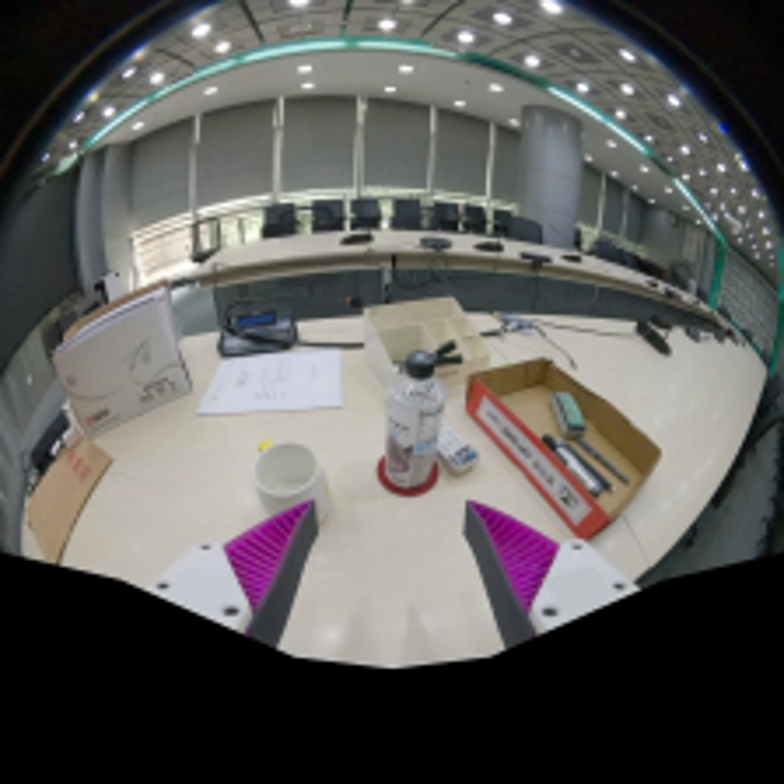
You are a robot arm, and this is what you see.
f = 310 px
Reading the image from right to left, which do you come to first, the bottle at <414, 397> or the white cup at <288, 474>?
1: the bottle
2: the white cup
1: the bottle

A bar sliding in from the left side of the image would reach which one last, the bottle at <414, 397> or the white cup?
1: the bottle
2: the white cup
1: the bottle

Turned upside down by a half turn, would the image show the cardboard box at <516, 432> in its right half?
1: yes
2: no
2: no

